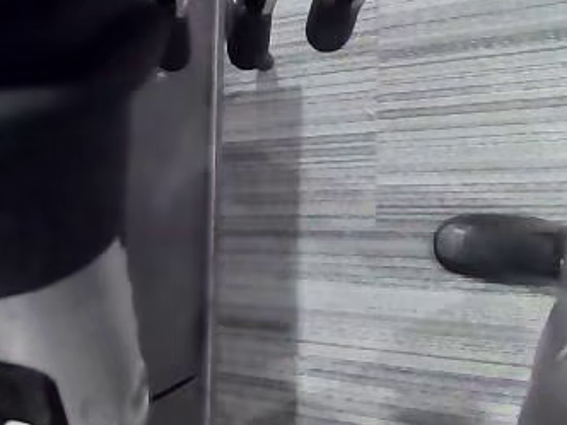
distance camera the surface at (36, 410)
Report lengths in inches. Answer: 2.3 in
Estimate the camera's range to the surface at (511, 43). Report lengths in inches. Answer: 22.3 in
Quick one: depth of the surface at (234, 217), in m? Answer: 0.650 m
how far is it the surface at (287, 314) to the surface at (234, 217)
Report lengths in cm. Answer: 13.5 cm
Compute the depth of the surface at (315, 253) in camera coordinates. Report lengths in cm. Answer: 61.8 cm
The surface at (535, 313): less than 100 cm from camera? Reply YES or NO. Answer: YES
